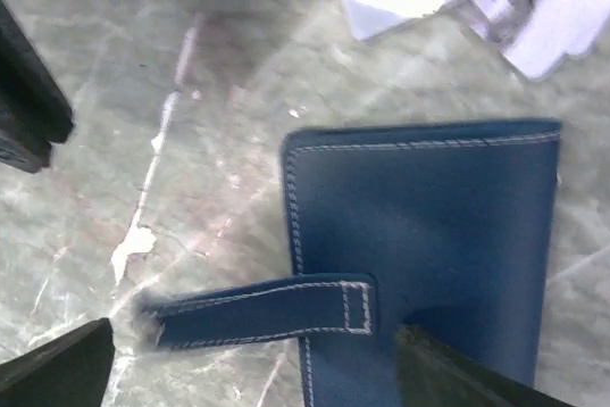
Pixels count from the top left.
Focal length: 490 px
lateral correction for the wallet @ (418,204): Right.
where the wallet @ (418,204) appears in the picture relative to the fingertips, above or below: Above.
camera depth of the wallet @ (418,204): 14.2 cm.
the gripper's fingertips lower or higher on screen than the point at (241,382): Higher.
